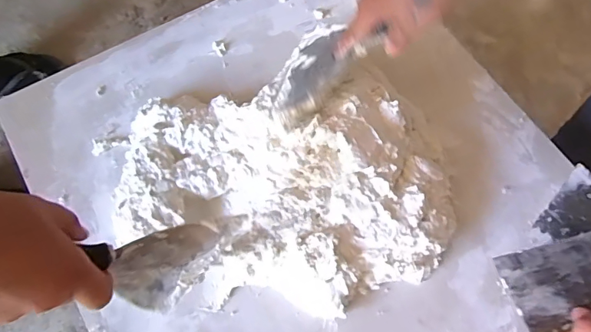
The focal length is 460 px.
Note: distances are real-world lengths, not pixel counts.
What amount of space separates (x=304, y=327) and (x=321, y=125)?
0.723ft

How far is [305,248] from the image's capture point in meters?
0.474

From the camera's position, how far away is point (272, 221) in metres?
0.503

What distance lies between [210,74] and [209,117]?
0.298ft

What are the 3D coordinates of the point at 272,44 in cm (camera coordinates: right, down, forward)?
(-3.3, -16.9, 64.0)

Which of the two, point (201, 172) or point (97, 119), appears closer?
point (201, 172)

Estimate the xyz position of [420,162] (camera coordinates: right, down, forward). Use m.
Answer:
(0.140, -0.003, 0.514)

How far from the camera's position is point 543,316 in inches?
16.77

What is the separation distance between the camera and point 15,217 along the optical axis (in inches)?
11.74

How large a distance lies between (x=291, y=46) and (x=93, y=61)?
0.900 feet

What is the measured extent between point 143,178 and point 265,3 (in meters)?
0.317

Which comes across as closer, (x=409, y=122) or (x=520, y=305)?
(x=520, y=305)

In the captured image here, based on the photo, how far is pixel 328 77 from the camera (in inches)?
18.77

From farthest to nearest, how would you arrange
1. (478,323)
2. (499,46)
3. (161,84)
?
(499,46), (161,84), (478,323)

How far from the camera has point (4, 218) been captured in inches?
11.51

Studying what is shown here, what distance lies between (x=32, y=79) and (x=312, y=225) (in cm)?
81.1

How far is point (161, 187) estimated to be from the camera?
531mm

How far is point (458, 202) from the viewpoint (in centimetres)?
53.8

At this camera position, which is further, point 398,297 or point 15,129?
point 15,129

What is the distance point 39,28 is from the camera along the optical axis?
1055 millimetres

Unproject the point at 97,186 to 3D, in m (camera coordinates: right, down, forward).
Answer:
(-0.244, 0.026, 0.569)

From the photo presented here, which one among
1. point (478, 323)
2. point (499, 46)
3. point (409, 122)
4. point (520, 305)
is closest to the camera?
point (520, 305)

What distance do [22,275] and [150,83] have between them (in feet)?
1.246
